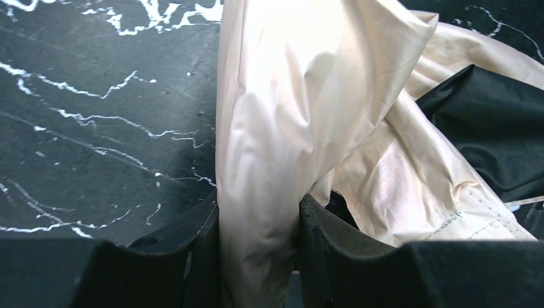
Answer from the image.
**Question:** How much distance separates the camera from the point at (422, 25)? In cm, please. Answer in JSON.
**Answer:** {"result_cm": 8.9}

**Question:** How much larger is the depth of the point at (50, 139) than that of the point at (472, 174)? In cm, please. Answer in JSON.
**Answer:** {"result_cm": 2.7}

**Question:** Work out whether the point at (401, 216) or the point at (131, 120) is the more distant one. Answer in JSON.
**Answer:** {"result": "point at (131, 120)"}

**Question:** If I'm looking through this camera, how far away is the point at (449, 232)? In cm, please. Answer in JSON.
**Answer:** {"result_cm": 10.7}

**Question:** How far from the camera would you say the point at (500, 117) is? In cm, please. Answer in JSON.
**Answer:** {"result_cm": 10.6}

